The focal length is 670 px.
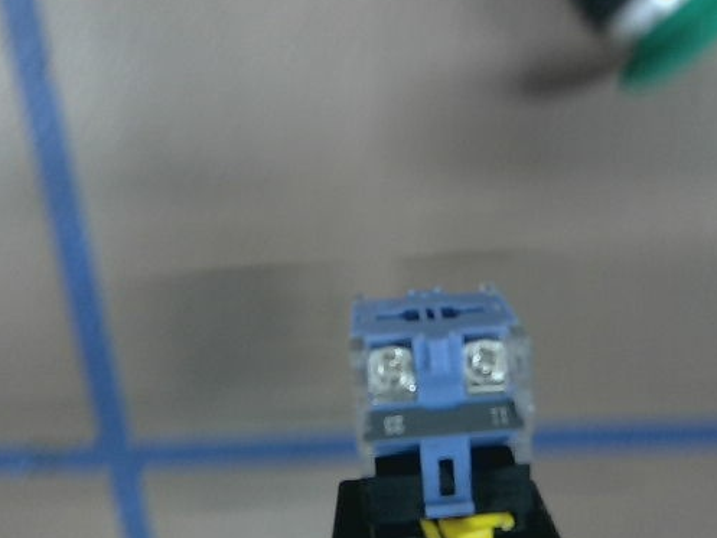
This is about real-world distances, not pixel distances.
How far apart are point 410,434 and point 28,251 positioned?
0.480 ft

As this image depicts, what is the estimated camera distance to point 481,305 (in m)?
0.117

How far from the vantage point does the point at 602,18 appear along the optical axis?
154mm

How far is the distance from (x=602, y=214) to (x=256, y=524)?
0.151 metres

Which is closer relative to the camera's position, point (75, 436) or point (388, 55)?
point (388, 55)

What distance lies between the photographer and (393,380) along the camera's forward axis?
0.347 ft

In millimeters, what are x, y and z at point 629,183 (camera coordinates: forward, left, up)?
(187, -77, 24)

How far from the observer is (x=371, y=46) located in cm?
17.7

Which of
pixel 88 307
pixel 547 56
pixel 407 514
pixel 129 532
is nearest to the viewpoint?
pixel 407 514

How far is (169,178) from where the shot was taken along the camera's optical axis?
0.625ft

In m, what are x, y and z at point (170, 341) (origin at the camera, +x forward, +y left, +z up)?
(0.207, 0.057, -0.022)

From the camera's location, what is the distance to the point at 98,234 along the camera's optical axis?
0.197 metres

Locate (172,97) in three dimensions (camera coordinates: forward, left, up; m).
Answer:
(0.183, 0.050, 0.046)

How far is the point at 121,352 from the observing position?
8.22 inches

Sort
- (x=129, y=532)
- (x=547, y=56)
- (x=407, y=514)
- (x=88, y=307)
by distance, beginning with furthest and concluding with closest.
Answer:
(x=129, y=532), (x=88, y=307), (x=547, y=56), (x=407, y=514)

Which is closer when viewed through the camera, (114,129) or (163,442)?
(114,129)

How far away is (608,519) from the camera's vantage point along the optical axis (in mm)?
222

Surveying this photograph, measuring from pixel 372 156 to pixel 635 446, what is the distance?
0.416 feet

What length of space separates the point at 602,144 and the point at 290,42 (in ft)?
0.292

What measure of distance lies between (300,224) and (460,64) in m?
0.062

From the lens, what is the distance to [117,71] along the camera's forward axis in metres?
0.182

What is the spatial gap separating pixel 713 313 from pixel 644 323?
0.83 inches

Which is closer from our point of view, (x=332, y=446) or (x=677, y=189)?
(x=677, y=189)
